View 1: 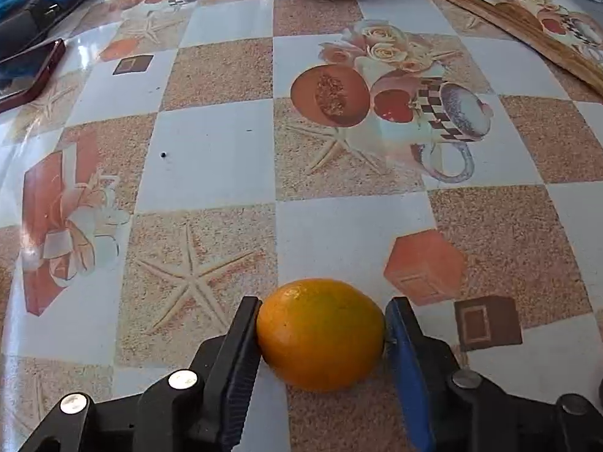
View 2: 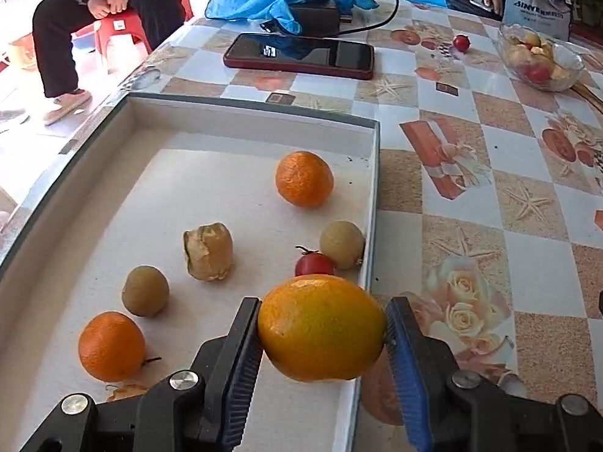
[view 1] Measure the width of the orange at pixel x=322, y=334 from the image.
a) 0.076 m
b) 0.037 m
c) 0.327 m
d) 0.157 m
b) 0.037 m
